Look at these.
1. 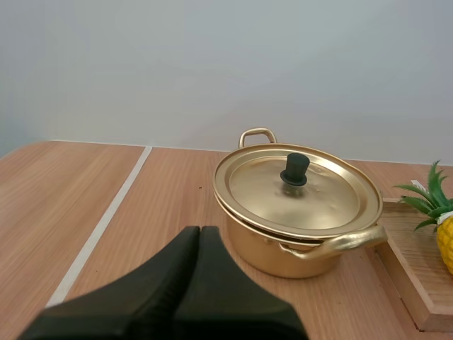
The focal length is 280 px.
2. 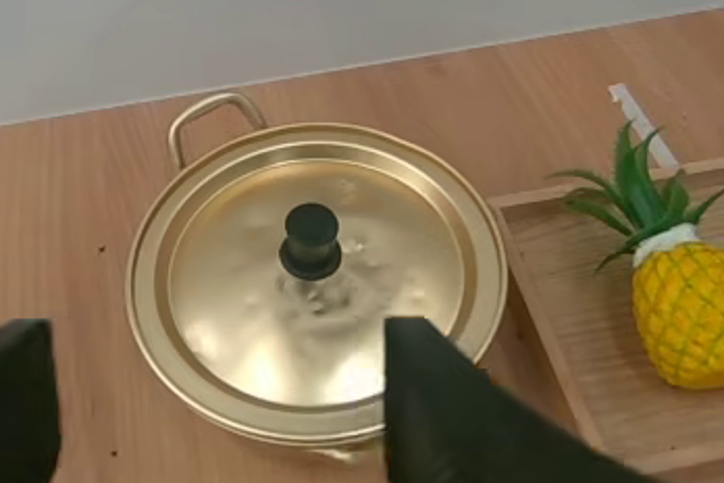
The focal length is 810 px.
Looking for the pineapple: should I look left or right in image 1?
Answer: right
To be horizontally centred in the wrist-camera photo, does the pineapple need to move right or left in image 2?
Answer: left
